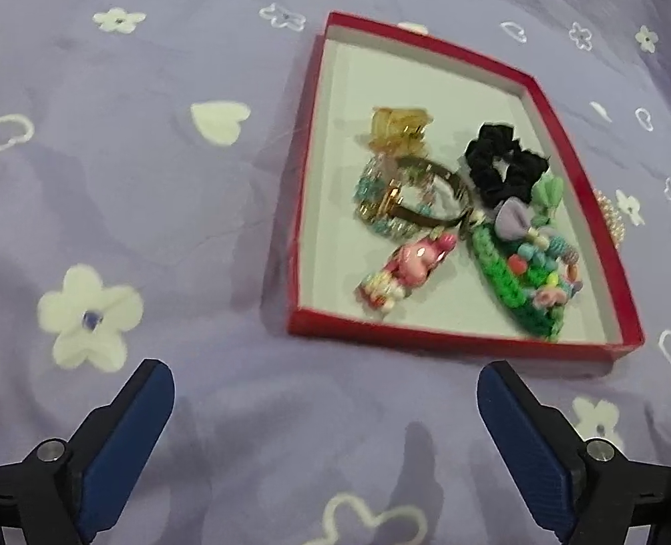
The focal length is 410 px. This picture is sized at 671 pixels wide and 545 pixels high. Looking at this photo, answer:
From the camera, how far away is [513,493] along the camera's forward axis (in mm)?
129

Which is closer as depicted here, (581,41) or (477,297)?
(477,297)

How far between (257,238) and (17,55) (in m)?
0.239

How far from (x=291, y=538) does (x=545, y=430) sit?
79 millimetres

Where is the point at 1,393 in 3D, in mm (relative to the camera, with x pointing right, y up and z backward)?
(-128, -49, -115)

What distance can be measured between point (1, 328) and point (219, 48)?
0.239m

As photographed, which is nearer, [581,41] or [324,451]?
[324,451]

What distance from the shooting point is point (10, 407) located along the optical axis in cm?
11.4

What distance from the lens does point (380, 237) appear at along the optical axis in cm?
22.3

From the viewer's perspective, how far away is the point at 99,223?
0.553ft

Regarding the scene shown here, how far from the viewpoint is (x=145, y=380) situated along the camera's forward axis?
0.093 metres

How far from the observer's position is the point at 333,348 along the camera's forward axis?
166 mm

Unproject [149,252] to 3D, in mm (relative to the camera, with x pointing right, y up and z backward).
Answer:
(-84, 8, -172)

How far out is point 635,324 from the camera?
0.206m

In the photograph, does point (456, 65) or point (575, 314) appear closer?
point (575, 314)

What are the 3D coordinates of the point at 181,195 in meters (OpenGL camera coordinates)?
(-0.077, 0.038, -0.195)

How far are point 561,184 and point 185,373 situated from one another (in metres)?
0.245

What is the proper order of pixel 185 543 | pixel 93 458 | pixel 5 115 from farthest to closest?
pixel 5 115
pixel 185 543
pixel 93 458

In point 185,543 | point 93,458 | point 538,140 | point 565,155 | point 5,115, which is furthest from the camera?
point 538,140

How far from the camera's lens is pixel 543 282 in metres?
0.214

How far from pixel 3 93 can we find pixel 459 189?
0.304m

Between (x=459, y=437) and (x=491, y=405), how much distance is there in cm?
4.2

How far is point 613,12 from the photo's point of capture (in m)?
0.420
